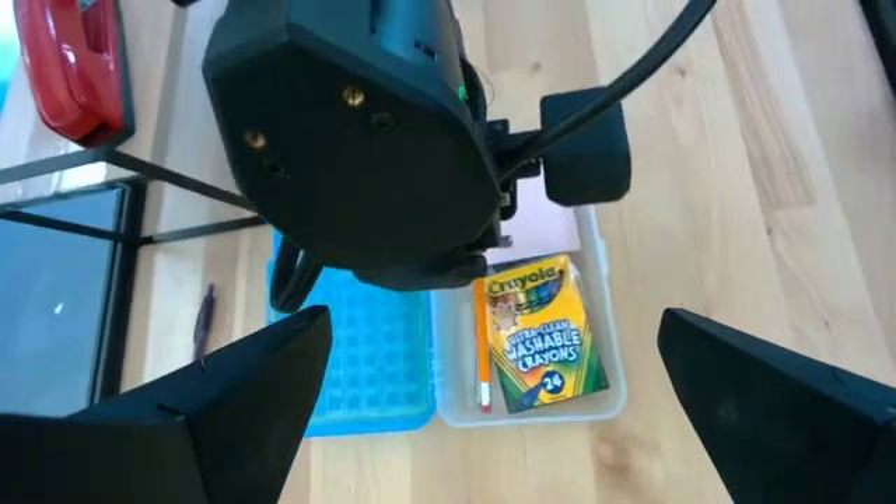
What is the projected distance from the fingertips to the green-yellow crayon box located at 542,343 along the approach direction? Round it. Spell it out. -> Eighteen centimetres
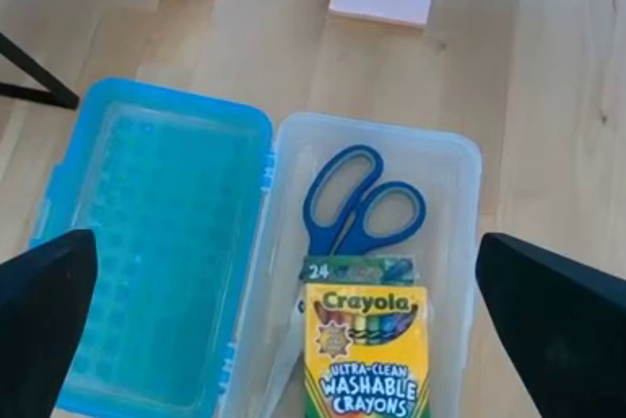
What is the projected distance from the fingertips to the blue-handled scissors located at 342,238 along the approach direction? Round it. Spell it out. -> Twenty-two centimetres
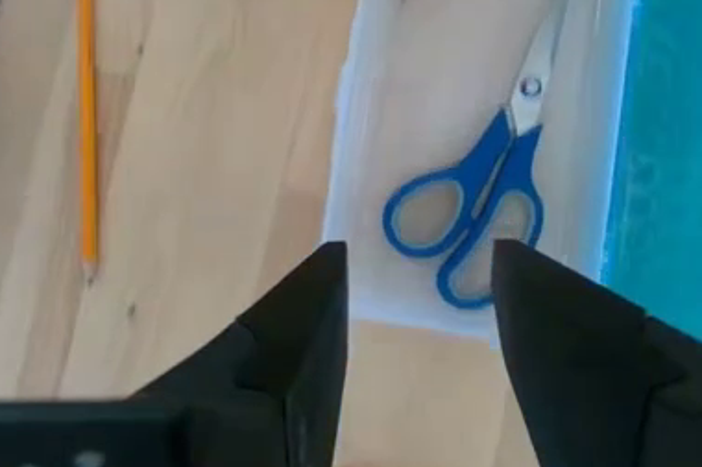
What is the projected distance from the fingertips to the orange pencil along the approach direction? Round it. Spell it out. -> Twenty centimetres
